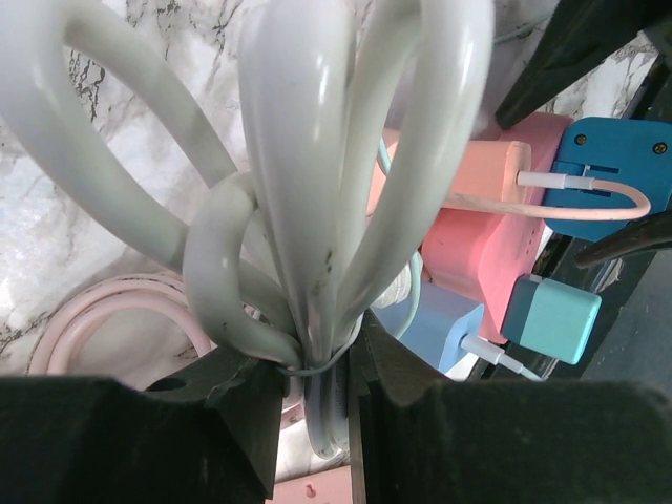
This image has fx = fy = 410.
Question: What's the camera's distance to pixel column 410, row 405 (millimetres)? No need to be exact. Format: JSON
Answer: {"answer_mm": 43}

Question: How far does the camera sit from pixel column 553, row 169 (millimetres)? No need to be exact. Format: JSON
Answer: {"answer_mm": 230}

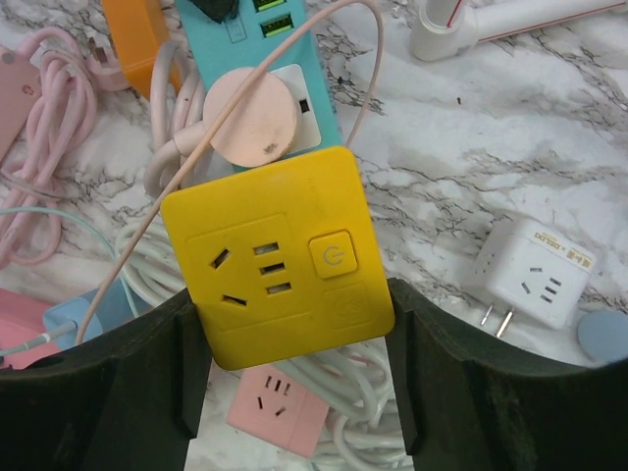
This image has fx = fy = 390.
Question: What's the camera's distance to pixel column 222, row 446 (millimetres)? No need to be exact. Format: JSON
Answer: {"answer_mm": 296}

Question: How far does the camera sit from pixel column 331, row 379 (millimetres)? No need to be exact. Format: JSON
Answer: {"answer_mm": 225}

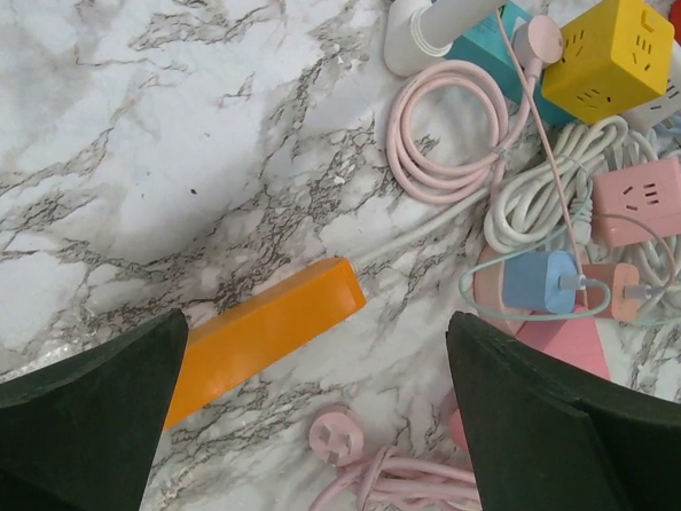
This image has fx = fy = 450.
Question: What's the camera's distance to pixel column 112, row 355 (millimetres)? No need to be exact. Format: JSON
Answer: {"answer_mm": 101}

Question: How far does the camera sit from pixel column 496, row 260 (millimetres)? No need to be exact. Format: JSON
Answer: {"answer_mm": 332}

